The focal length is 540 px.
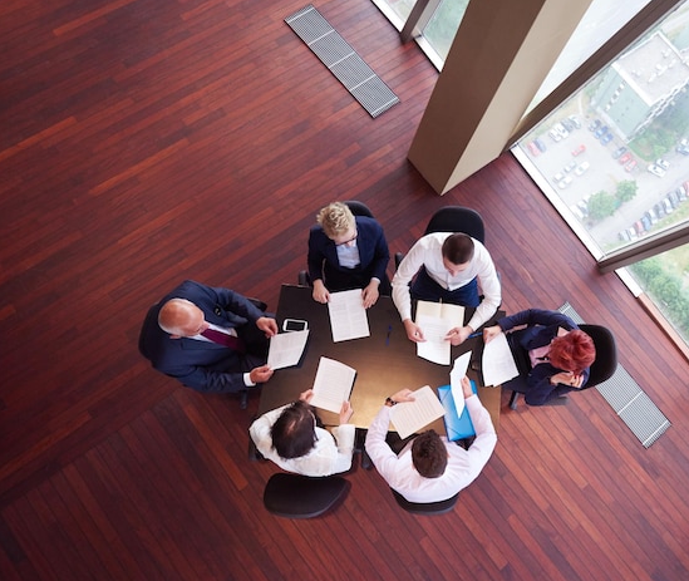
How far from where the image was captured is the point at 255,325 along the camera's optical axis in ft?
11.7

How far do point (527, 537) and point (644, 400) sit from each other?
144 cm

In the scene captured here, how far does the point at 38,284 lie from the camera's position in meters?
4.36

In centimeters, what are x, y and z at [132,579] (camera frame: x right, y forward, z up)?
(-146, 374, -198)

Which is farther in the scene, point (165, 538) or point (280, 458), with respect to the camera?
point (165, 538)

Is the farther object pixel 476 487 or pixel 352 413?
pixel 476 487

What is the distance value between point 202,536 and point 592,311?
3.52 m

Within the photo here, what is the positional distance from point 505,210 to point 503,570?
9.38 ft

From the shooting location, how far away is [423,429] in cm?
295

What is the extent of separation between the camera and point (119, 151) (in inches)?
188

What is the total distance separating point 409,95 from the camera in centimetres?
509

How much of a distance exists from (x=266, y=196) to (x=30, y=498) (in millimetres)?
2908

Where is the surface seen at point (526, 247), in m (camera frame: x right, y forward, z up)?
(1.58, 4.69, 0.37)

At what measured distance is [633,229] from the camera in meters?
4.44

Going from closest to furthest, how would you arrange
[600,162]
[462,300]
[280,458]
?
[280,458], [462,300], [600,162]

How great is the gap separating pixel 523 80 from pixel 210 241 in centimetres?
271

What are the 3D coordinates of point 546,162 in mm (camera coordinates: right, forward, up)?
(1786, 4766, 1134)

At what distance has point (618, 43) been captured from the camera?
3479 millimetres

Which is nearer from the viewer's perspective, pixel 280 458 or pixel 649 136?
pixel 280 458

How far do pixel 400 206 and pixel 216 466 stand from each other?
2.59 metres

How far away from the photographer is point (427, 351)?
3.12 meters

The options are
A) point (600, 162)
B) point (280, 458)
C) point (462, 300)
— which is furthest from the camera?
point (600, 162)

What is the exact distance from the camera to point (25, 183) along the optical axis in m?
4.63
